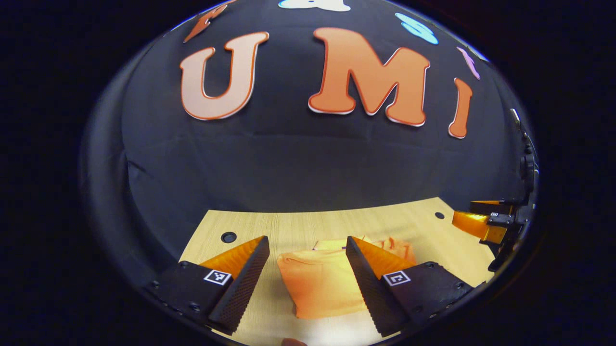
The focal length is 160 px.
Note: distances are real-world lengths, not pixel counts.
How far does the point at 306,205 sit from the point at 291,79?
447 mm

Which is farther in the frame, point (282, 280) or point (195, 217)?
point (195, 217)

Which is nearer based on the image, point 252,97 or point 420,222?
point 252,97

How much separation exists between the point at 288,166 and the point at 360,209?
344 mm

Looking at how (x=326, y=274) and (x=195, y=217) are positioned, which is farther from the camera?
(x=195, y=217)

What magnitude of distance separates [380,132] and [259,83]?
1.152ft

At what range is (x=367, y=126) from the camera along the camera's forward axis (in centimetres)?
37.1

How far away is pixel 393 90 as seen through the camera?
0.303 meters

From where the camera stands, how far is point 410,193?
0.538m

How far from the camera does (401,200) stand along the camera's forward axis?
55.9 cm

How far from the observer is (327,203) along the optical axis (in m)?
0.529

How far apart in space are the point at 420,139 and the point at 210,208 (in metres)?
0.789

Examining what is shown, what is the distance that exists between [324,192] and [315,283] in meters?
0.319

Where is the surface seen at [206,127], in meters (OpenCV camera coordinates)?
(-0.276, -0.152, 0.336)

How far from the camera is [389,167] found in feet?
1.504

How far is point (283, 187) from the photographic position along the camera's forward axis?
1.554 ft

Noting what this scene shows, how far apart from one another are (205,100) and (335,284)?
0.627 m

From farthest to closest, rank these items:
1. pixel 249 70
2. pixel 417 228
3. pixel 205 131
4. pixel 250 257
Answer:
pixel 417 228 → pixel 205 131 → pixel 249 70 → pixel 250 257

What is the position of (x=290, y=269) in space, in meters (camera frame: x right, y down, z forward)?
(-0.045, 0.276, 0.327)

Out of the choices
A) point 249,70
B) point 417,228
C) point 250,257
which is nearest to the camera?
point 250,257

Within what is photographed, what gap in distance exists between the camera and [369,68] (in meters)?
0.272

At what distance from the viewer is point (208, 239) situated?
1.295 ft

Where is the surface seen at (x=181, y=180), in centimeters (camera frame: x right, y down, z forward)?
(-42.9, 1.8, 39.1)
